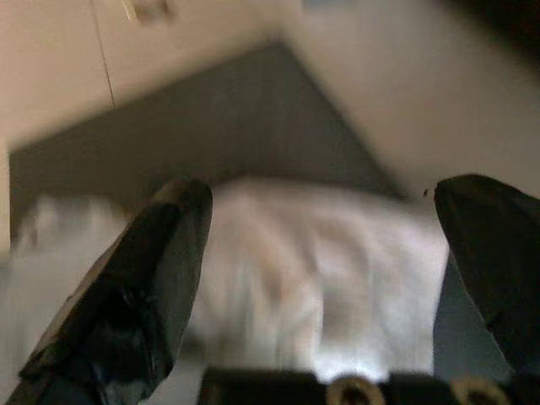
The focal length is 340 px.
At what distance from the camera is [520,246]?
70 mm

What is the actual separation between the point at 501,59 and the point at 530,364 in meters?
1.060

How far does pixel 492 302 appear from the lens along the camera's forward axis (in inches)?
3.07

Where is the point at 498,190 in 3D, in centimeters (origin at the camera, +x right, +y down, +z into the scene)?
(5.6, -0.2, 8.2)

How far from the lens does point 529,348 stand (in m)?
0.068

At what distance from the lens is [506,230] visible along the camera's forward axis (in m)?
0.074

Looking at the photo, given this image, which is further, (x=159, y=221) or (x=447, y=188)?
(x=447, y=188)

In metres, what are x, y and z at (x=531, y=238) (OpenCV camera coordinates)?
(0.053, 0.008, 0.068)

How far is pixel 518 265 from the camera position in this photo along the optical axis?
7.1 cm

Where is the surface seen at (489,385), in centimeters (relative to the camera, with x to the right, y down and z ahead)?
(3.8, 3.3, 5.8)

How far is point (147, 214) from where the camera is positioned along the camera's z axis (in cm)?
7.2

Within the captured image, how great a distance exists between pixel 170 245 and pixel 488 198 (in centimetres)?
7.5

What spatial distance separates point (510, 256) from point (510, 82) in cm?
99.4

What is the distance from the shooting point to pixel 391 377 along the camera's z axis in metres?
0.061

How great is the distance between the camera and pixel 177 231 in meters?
0.070

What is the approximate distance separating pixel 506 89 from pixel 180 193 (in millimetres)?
995

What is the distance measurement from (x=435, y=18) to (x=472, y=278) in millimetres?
1047

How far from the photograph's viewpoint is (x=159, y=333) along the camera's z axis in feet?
0.215
